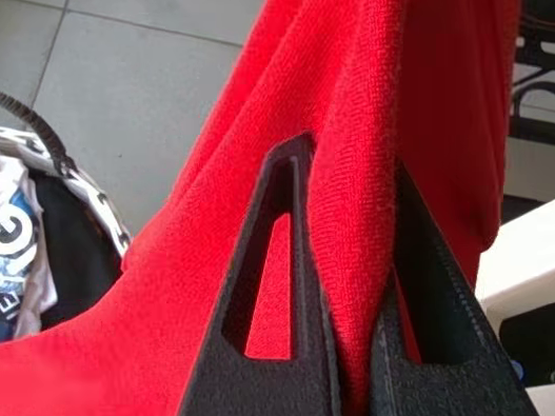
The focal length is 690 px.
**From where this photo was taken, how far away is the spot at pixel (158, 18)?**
109.9 cm

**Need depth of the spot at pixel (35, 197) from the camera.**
63.4 cm

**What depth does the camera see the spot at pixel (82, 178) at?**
63.3 cm

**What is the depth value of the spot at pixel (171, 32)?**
109.3 cm

